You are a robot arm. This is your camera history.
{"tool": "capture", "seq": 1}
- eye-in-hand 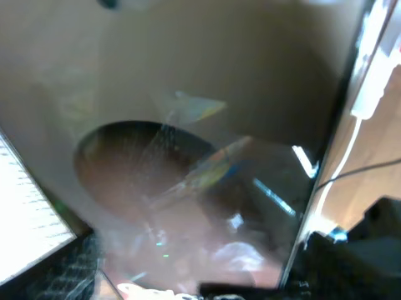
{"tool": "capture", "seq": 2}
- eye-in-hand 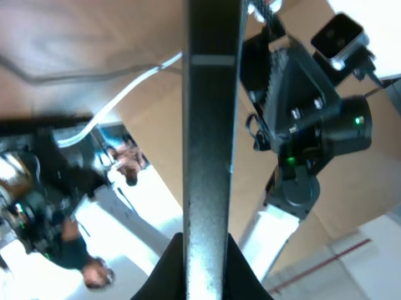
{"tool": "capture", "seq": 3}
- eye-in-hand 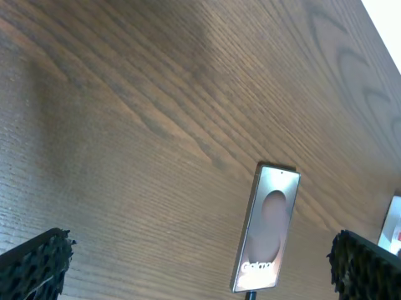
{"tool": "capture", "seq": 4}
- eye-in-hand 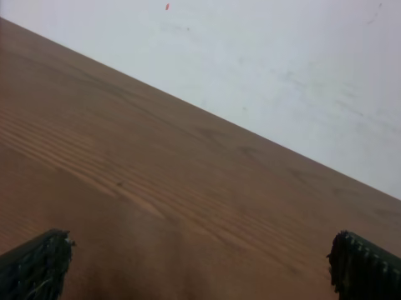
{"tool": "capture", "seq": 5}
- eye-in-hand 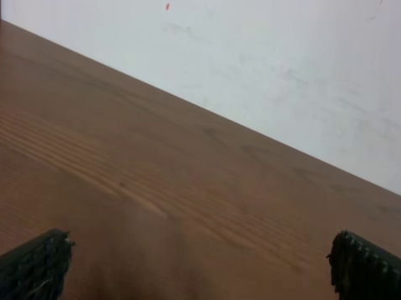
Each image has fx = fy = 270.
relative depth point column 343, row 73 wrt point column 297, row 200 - 8.4 centimeters.
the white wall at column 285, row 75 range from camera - 55.5 centimeters.
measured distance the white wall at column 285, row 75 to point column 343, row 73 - 11.2 centimeters.
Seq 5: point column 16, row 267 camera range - 7.0 centimeters.
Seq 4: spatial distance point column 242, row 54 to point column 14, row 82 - 40.4 centimeters.
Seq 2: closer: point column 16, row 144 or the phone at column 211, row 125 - The phone at column 211, row 125.
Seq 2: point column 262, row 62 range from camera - 29.3 centimeters.
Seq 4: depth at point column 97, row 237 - 26.7 centimeters.
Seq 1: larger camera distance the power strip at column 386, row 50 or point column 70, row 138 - The power strip at column 386, row 50.
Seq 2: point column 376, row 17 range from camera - 74.9 centimeters.
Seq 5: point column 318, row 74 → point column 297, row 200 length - 26.6 centimeters.
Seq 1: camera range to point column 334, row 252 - 7.6 centimeters.
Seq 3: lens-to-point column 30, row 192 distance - 20.7 centimeters.
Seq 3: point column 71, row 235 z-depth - 22.7 centimeters.
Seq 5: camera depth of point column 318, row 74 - 54.5 centimeters.
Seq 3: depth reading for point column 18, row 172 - 20.1 centimeters.
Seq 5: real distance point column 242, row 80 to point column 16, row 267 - 55.1 centimeters.
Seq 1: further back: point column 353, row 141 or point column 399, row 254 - Point column 353, row 141.
